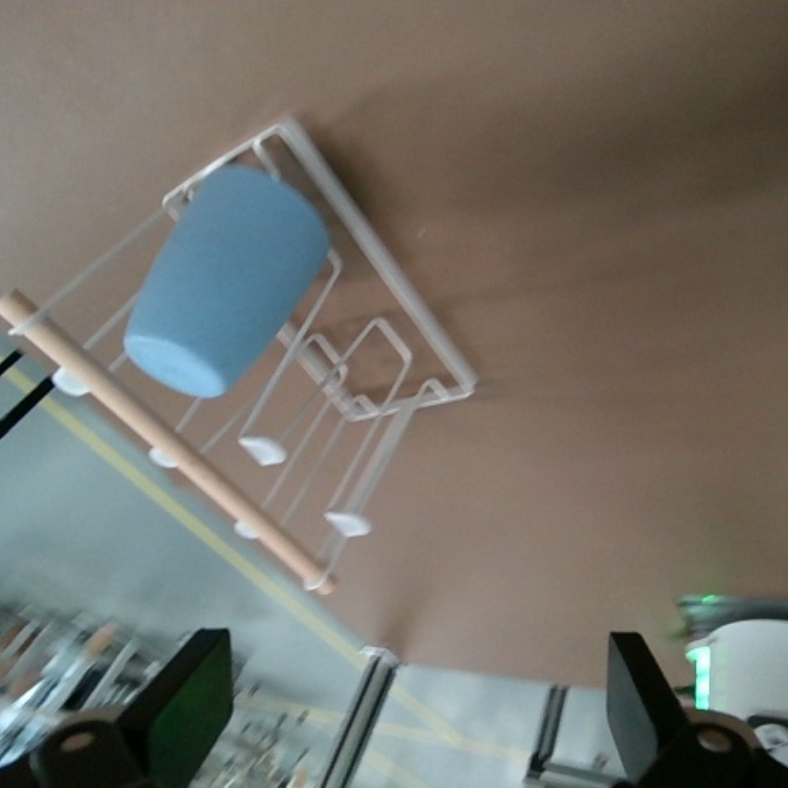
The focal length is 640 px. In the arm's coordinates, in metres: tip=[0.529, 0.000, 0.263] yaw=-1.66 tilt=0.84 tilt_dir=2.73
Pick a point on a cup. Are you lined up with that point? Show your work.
Cup: pixel (229, 279)
Going straight down, the gripper lands at: (608, 146)
Error right in the picture ≈ -0.160 m
Error up in the picture ≈ -0.033 m
Picture right, in the arm's axes = (cos(yaw), sin(yaw)) = (cos(-1.66), sin(-1.66)) = (-0.089, -0.996)
Picture up, in the arm's axes = (-sin(yaw), cos(yaw)) = (0.996, -0.089)
Move = error right × picture right + error up × picture up = -0.160 × (-0.089, -0.996) + (-0.033) × (0.996, -0.089) = (-0.019, 0.162) m
New position = tip + move = (0.529, 0.000) + (-0.019, 0.162) = (0.510, 0.162) m
Distance to move = √((-0.019)² + 0.162²) = 0.163 m
Lined up (within 0.02 m)? 0.163 ≥ 0.02, so no
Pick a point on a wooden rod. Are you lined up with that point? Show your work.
Wooden rod: pixel (163, 444)
Going straight down, the gripper lands at: (608, 146)
Error right in the picture ≈ -0.195 m
Error up in the picture ≈ -0.114 m
Picture right, in the arm's axes = (cos(yaw), sin(yaw)) = (cos(-1.66), sin(-1.66)) = (-0.089, -0.996)
Picture up, in the arm's axes = (-sin(yaw), cos(yaw)) = (0.996, -0.089)
Move = error right × picture right + error up × picture up = -0.195 × (-0.089, -0.996) + (-0.114) × (0.996, -0.089) = (-0.096, 0.204) m
New position = tip + move = (0.529, 0.000) + (-0.096, 0.204) = (0.433, 0.204) m
Distance to move = √((-0.096)² + 0.204²) = 0.225 m
Lined up (within 0.02 m)? 0.225 ≥ 0.02, so no
